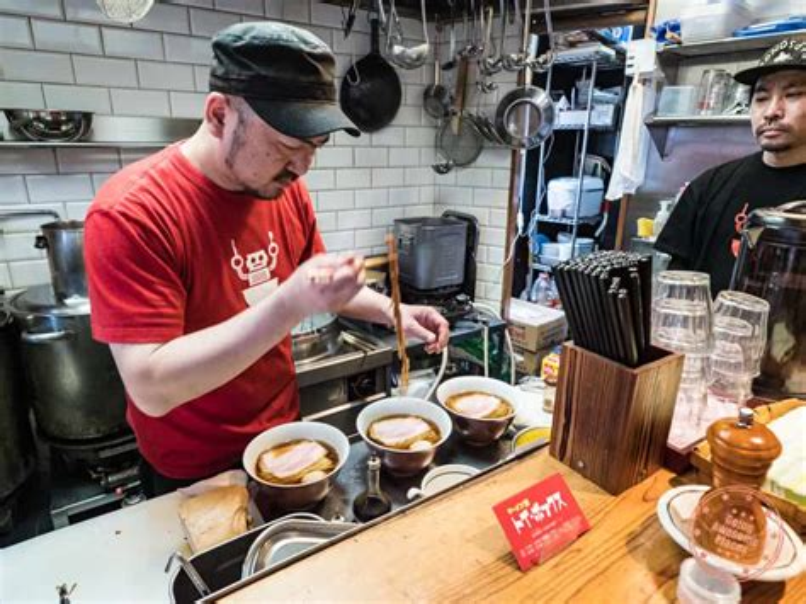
The distance from the stainless steel pot at x=67, y=368 to the wooden box at x=614, y=415 is 4.2 feet.
The camera is separated from pixel x=527, y=101 by 7.3 feet.
Seen from the camera, the wooden box at x=614, y=415 lies at a depth of 2.5 feet.
Seen from the camera, the stainless steel pot at x=67, y=368 lies at a depth of 4.9 feet.
Comparing the black cap with logo at x=279, y=77 with pixel x=468, y=359, the object at greater depth is pixel x=468, y=359.
Pixel x=621, y=499 and pixel x=9, y=417 differ in depth, and the closer of them is pixel x=621, y=499.
The Euclidean distance from the black cap with logo at x=279, y=77 to pixel x=468, y=359 measures 4.9 feet.
The estimated distance from pixel x=9, y=417 to pixel x=621, y=499 is 4.7 feet.
